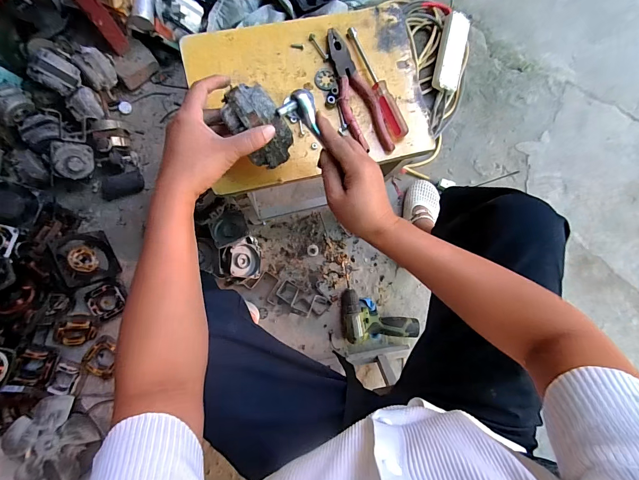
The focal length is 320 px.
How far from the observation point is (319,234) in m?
0.889

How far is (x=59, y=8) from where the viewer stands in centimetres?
76.3

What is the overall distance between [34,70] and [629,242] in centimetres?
162.1

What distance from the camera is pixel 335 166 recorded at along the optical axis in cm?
37.8

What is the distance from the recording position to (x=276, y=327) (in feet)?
2.832

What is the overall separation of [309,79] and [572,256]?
3.239 feet

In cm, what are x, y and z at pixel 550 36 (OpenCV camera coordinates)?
(77.6, -68.2, 109.1)

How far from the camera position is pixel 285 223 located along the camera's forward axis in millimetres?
889

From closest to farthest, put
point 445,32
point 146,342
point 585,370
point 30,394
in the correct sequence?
point 585,370
point 146,342
point 30,394
point 445,32

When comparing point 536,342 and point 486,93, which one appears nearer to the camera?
point 536,342

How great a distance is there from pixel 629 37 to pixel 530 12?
350 mm

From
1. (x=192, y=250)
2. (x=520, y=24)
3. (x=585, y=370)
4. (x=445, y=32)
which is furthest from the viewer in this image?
(x=520, y=24)

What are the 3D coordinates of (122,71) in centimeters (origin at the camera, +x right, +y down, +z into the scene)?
(-49.8, -42.4, 82.0)

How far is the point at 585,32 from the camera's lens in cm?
109.8

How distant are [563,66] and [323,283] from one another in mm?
1063

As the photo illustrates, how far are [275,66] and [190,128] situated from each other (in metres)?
0.201

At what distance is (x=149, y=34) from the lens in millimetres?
815

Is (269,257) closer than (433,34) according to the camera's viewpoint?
Yes

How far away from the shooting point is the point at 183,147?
336 millimetres

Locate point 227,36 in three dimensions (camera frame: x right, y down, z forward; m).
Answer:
(-0.131, -0.290, 0.465)

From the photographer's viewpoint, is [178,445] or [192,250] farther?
[192,250]

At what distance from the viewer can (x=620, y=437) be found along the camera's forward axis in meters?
0.199

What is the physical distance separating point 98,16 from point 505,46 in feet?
3.792
